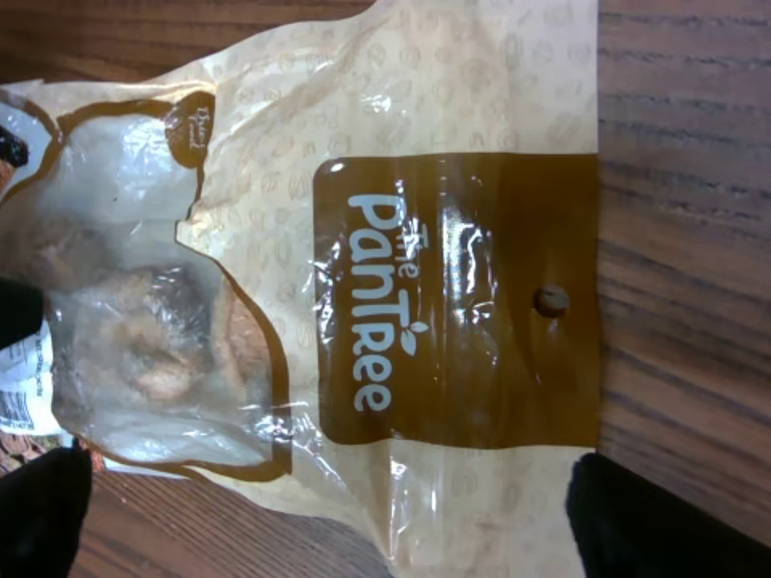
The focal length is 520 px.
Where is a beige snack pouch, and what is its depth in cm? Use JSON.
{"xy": [291, 217], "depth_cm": 13.4}
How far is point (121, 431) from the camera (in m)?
0.171
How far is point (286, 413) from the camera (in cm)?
14.0
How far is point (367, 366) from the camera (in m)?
0.130
